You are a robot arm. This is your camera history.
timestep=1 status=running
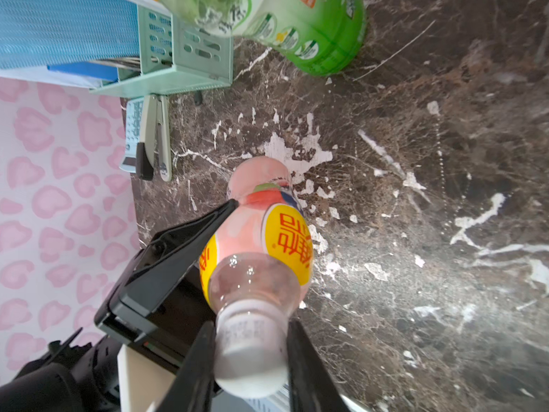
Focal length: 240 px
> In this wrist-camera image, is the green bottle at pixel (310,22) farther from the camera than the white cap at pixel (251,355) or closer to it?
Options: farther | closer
farther
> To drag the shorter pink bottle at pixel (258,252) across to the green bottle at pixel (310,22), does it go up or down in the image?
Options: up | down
up
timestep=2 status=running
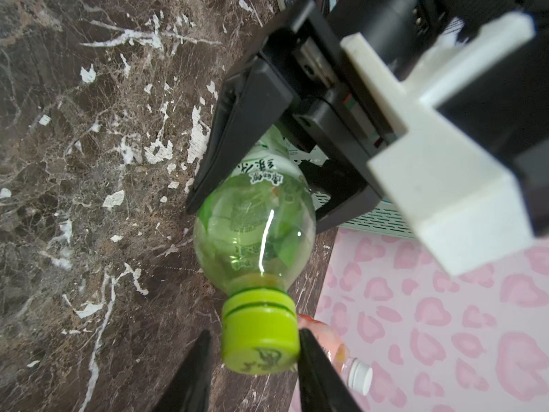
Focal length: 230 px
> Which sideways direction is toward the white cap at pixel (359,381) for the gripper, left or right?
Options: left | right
right
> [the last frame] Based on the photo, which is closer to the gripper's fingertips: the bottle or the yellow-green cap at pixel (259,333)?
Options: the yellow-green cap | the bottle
the yellow-green cap
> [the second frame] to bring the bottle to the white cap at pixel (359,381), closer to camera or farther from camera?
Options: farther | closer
farther
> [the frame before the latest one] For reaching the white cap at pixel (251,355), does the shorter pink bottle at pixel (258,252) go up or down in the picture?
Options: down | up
down
